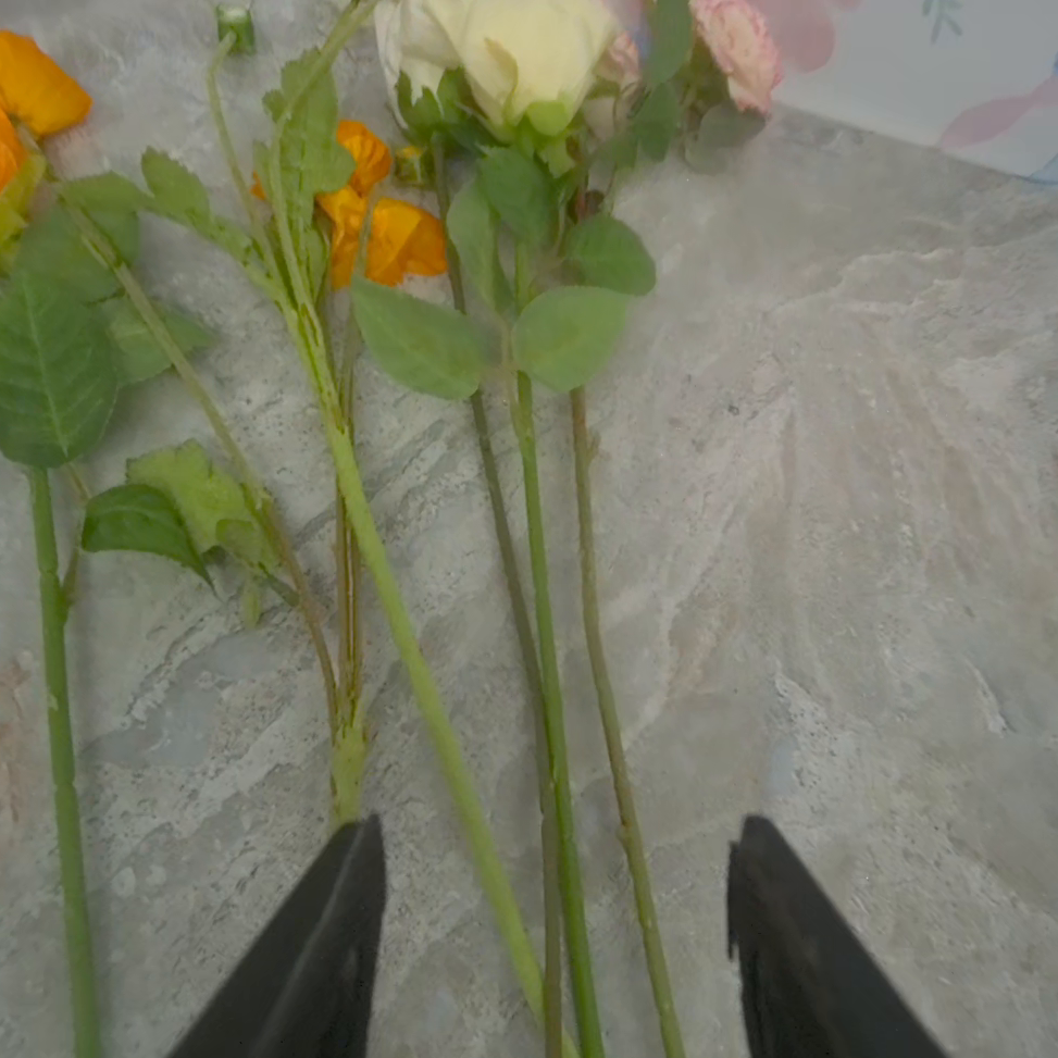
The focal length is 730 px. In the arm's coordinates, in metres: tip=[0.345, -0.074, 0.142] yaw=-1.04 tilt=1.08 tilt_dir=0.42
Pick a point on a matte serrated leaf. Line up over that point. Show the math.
Matte serrated leaf: at (40, 347)
Going straight down, the gripper lands at: (451, 925)
Error right in the image ≈ -0.146 m
Error up in the image ≈ 0.147 m
Image right, in the arm's axes = (cos(yaw), sin(yaw)) = (cos(-1.04), sin(-1.04)) = (0.506, -0.862)
Image up, in the arm's axes = (-sin(yaw), cos(yaw)) = (0.862, 0.506)
Move = error right · image right + error up · image up = -0.146 · (0.506, -0.862) + 0.147 · (0.862, 0.506) = (0.053, 0.200) m
Goal = tip + move = (0.345, -0.074) + (0.053, 0.200) = (0.398, 0.126) m
Length of the move = √(0.053² + 0.200²) = 0.207 m
Lined up already (within 0.02 m)? 0.207 ≥ 0.02, so no
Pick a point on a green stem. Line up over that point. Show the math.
Green stem: at (525, 414)
Going straight down, the gripper lands at: (451, 925)
Error right in the image ≈ 0.012 m
Error up in the image ≈ 0.138 m
Image right, in the arm's axes = (cos(yaw), sin(yaw)) = (cos(-1.04), sin(-1.04)) = (0.506, -0.862)
Image up, in the arm's axes = (-sin(yaw), cos(yaw)) = (0.862, 0.506)
Move = error right · image right + error up · image up = 0.012 · (0.506, -0.862) + 0.138 · (0.862, 0.506) = (0.125, 0.059) m
Goal = tip + move = (0.345, -0.074) + (0.125, 0.059) = (0.470, -0.015) m
Length of the move = √(0.125² + 0.059²) = 0.138 m
Lined up already (within 0.02 m)? 0.138 ≥ 0.02, so no
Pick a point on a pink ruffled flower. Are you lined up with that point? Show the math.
Pink ruffled flower: at (729, 21)
Going straight down, the gripper lands at: (451, 925)
Error right in the image ≈ 0.104 m
Error up in the image ≈ 0.351 m
Image right, in the arm's axes = (cos(yaw), sin(yaw)) = (cos(-1.04), sin(-1.04)) = (0.506, -0.862)
Image up, in the arm's axes = (-sin(yaw), cos(yaw)) = (0.862, 0.506)
Move = error right · image right + error up · image up = 0.104 · (0.506, -0.862) + 0.351 · (0.862, 0.506) = (0.355, 0.088) m
Goal = tip + move = (0.345, -0.074) + (0.355, 0.088) = (0.700, 0.014) m
Length of the move = √(0.355² + 0.088²) = 0.366 m
Lined up (within 0.02 m)? 0.366 ≥ 0.02, so no
